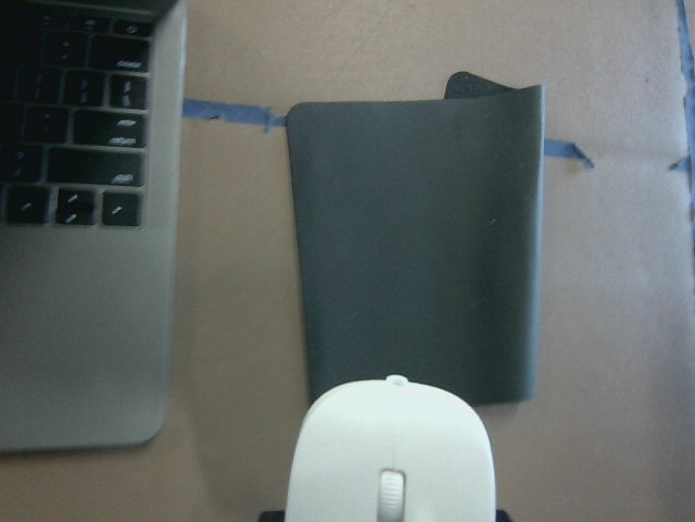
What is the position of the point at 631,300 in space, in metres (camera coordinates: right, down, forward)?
(0.167, 0.022, 0.298)

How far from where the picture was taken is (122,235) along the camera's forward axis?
23.3cm

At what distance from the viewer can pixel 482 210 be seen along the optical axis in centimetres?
27.6

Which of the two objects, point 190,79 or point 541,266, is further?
point 541,266

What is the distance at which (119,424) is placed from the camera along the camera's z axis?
0.223 metres

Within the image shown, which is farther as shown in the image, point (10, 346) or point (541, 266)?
point (541, 266)

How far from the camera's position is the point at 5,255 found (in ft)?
0.726

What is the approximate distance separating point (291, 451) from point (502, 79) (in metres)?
0.238

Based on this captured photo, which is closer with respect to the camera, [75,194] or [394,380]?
[394,380]

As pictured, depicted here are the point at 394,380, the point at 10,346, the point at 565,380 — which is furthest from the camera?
the point at 565,380

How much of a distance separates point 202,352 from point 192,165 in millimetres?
92

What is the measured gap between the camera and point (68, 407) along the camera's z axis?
0.220 meters

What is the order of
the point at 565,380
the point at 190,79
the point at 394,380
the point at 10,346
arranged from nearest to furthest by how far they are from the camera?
the point at 394,380 → the point at 10,346 → the point at 190,79 → the point at 565,380

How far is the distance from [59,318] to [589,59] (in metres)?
0.329

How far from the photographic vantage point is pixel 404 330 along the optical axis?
26.3 centimetres

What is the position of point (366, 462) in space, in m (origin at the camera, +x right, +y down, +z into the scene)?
(0.005, 0.054, 0.138)

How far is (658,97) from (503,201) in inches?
5.65

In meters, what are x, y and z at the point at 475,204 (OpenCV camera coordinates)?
(0.070, -0.032, 0.276)

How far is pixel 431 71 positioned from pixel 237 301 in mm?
169

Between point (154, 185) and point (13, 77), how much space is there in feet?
0.259

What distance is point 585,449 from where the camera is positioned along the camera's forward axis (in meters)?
0.279

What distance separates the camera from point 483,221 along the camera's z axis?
276mm

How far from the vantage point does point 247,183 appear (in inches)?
10.08
